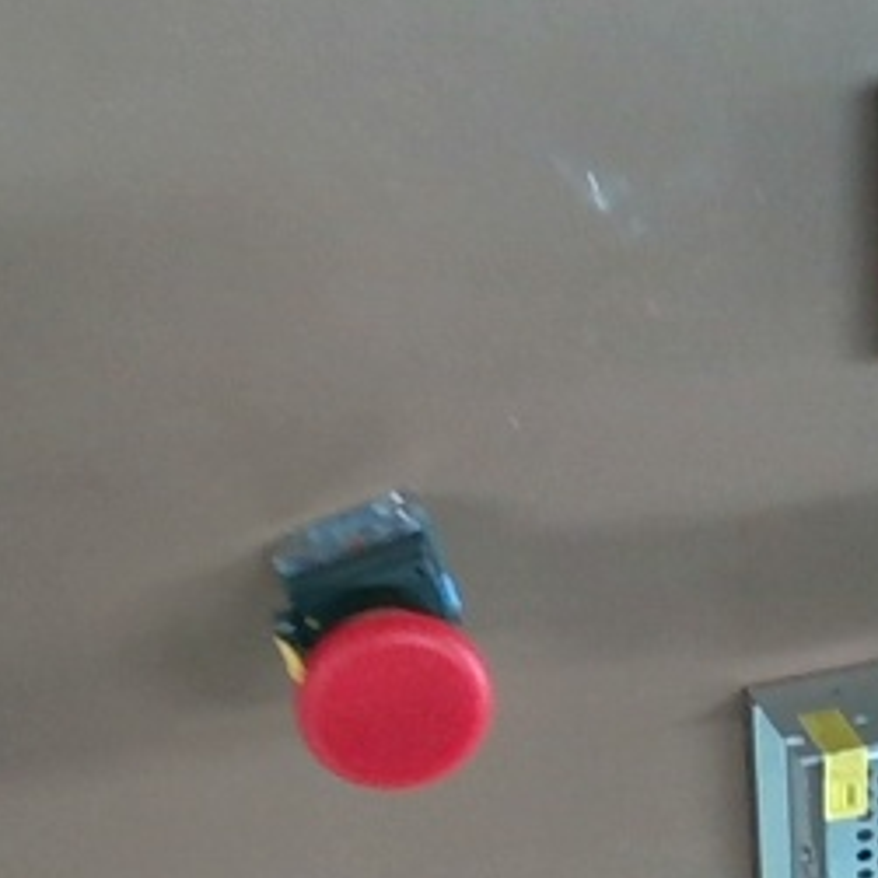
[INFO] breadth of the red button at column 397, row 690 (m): 0.038
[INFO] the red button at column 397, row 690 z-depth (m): 0.264
